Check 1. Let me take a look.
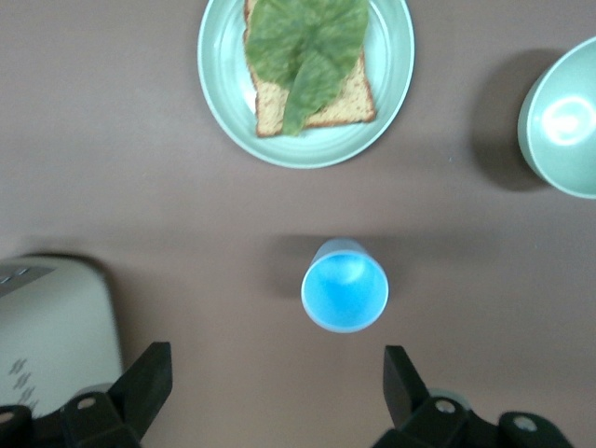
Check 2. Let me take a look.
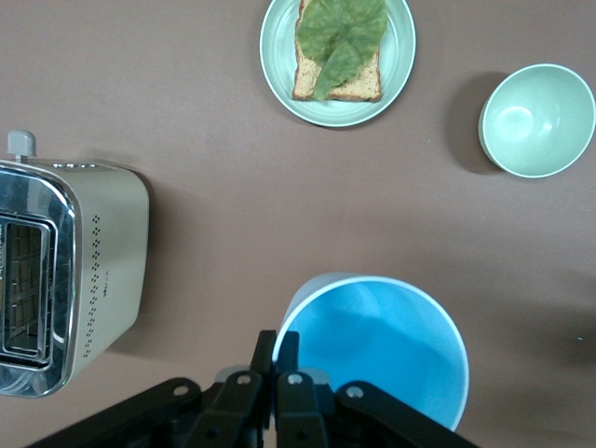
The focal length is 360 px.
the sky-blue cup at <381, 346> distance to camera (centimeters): 20.1
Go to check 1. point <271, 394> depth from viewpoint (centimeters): 44.7
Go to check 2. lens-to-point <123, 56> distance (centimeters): 49.1
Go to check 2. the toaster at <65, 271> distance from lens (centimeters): 36.0
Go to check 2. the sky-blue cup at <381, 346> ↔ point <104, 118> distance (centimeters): 49.7
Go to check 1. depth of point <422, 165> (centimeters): 37.1
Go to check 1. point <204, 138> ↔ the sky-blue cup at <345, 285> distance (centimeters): 21.9
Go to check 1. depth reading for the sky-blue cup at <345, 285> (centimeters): 40.6
